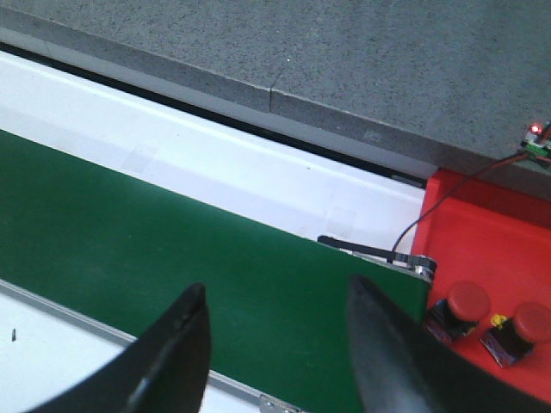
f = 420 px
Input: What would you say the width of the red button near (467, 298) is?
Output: roughly 35 mm
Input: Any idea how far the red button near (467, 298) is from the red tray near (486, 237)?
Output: Approximately 154 mm.
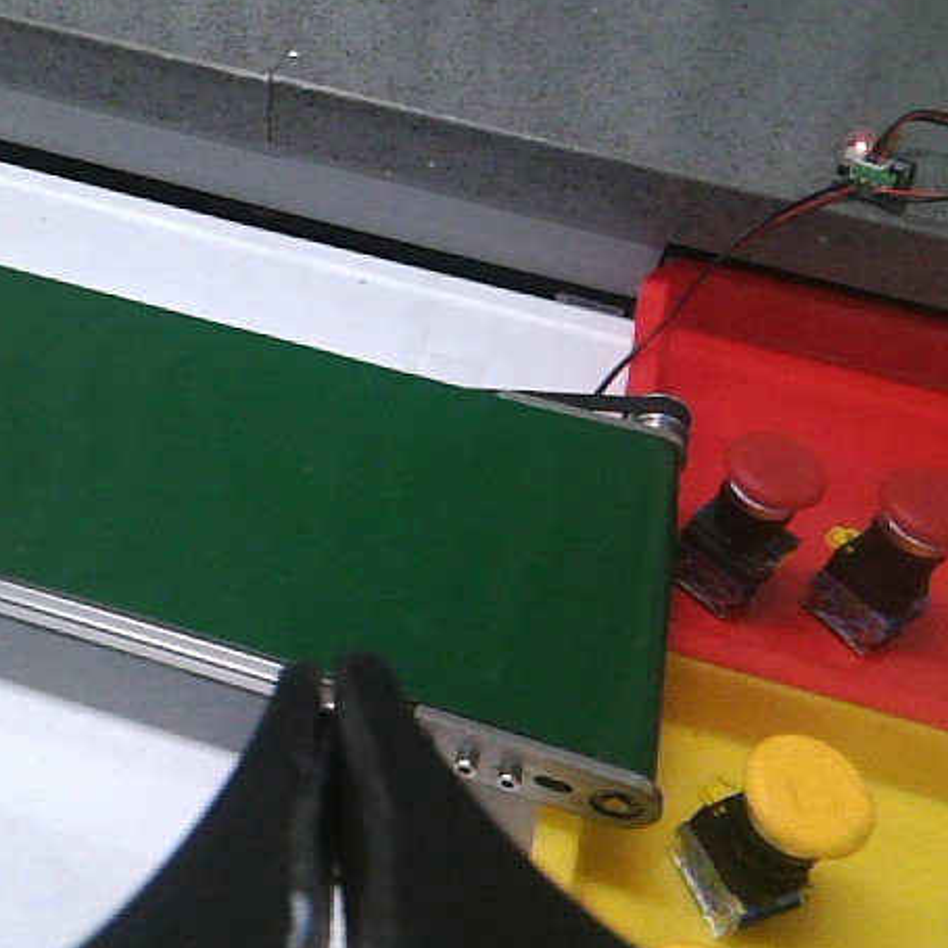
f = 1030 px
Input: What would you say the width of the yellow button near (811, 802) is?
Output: roughly 36 mm
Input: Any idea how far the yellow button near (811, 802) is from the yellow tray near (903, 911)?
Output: Approximately 98 mm.
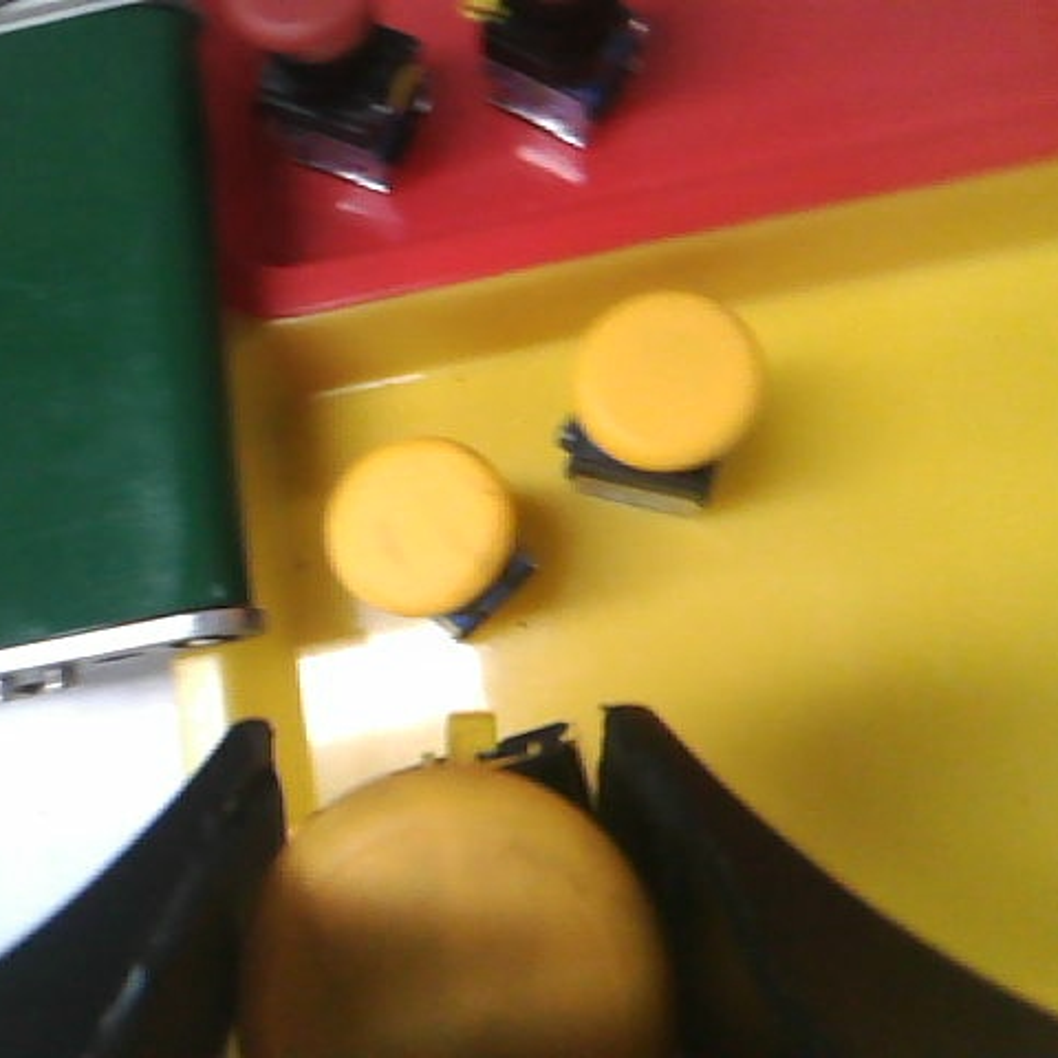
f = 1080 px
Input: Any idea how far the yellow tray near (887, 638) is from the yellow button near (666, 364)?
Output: Approximately 108 mm.
